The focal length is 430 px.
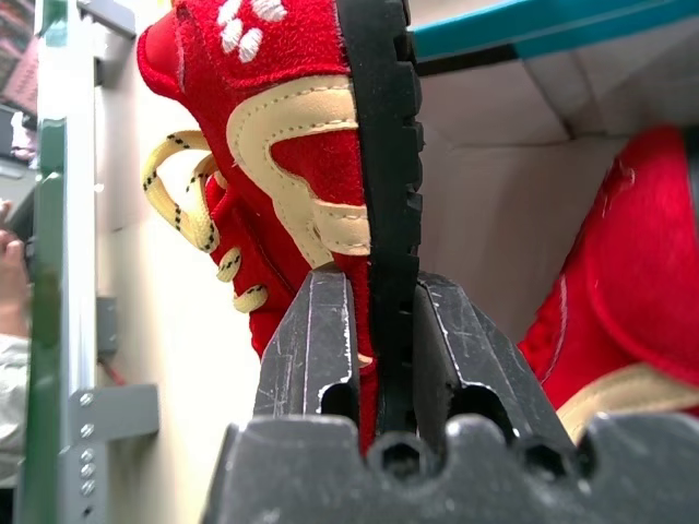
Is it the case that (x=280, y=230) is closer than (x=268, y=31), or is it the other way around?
(x=268, y=31)

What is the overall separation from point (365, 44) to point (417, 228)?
0.034m

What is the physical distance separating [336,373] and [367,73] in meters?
0.050

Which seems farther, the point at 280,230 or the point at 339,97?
the point at 280,230

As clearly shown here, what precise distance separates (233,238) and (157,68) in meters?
0.045

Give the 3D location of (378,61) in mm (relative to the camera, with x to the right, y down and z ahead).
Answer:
(6, -34, 73)

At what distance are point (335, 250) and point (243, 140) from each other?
0.095ft

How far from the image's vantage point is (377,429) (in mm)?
100

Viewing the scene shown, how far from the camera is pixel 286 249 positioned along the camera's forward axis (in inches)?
4.40

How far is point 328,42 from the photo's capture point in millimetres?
73

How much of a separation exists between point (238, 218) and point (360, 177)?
0.048 meters

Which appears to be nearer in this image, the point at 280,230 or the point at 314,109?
the point at 314,109

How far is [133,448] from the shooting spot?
0.954 feet

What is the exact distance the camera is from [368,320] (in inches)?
3.49

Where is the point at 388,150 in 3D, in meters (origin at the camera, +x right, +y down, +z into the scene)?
(0.008, -0.020, 0.078)

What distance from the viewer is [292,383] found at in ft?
0.201

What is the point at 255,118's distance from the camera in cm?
8.2

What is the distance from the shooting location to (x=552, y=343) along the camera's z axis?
0.131 meters

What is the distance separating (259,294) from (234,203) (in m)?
0.026

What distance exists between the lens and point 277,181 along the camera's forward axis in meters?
0.090

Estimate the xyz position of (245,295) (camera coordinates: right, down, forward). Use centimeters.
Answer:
(-2.9, 1.0, 12.3)
